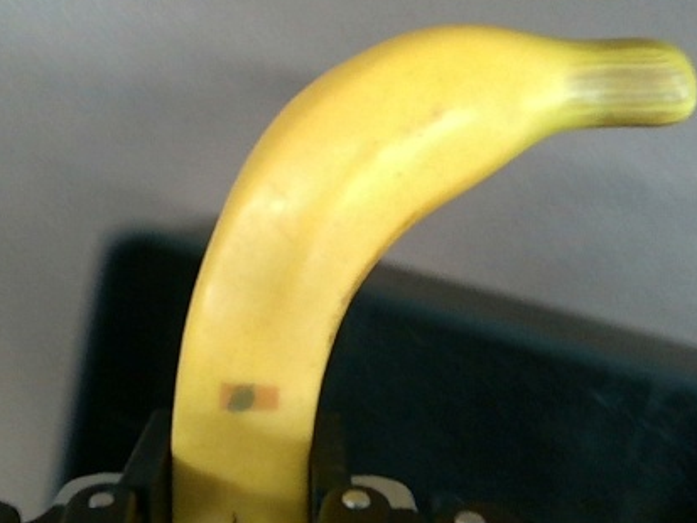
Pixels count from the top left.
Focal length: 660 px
In camera coordinates, the surface at <512, 16> has a depth of 28.3 cm.
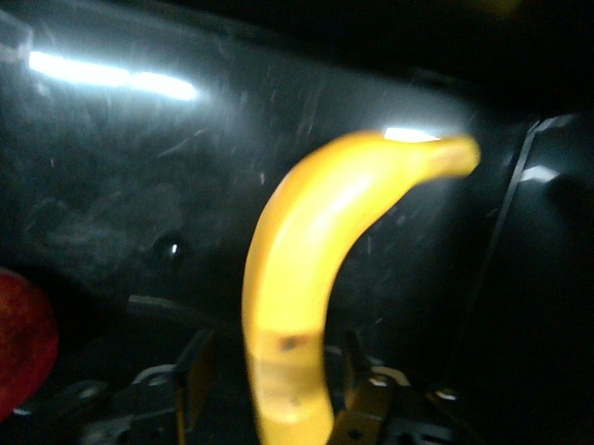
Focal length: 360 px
In camera coordinates, the surface at <367, 337> has a depth of 18.1 cm.
